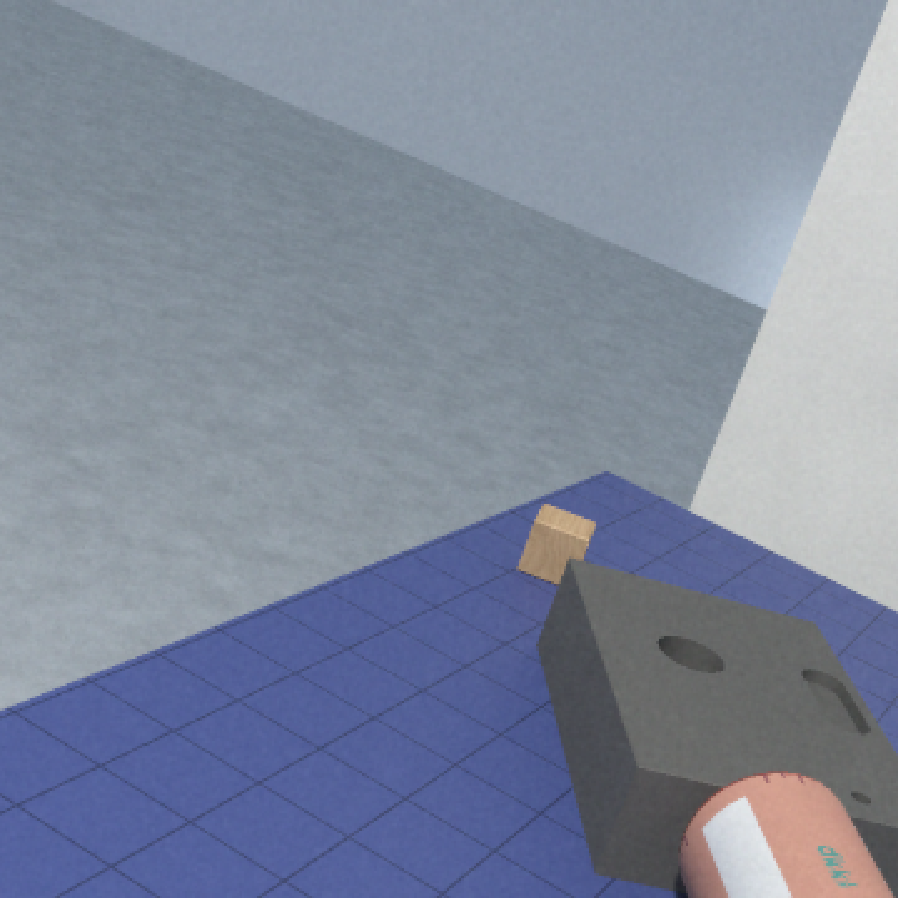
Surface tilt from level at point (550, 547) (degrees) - 90°
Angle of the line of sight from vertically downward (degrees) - 72°
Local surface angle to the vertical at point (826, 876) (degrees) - 74°
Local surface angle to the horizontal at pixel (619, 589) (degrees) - 0°
